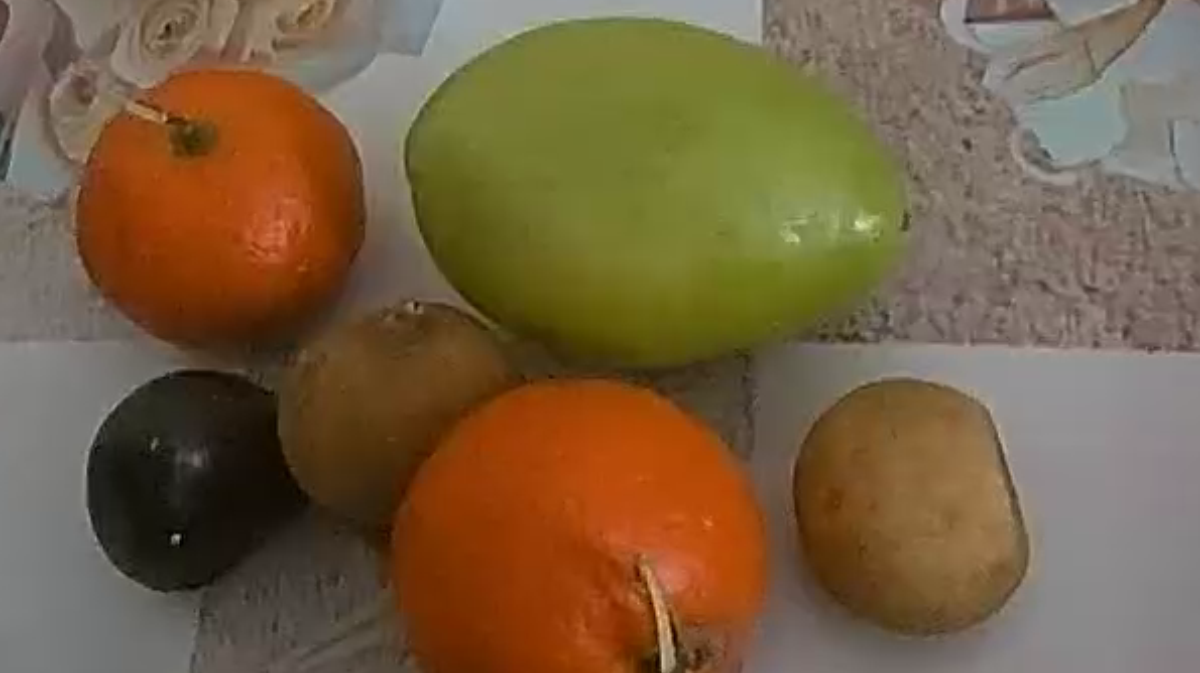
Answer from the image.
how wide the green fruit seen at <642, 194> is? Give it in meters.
I'd estimate 0.049 meters.
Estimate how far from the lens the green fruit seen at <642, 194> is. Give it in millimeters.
Its depth is about 122 millimeters.
